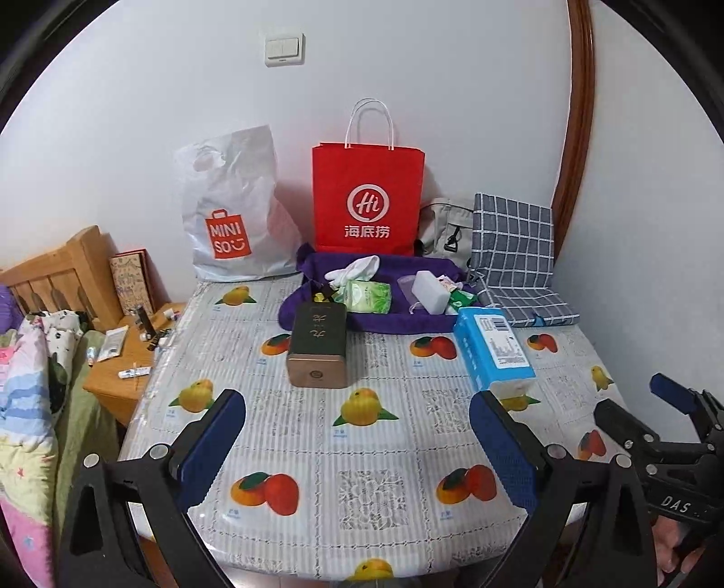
1. Would the green tissue packet at (360, 296) overhang the gripper less than the white Miniso bag at (242, 233) does?
yes
2. Which would take fewer copies to span the length of a table: the white Miniso bag at (242, 233) or the green tissue packet at (360, 296)?
the white Miniso bag
3. Of two statements, 'the white Miniso bag at (242, 233) is left of the centre' and 'the white Miniso bag at (242, 233) is right of the centre', which is true, the first or the second?
the first
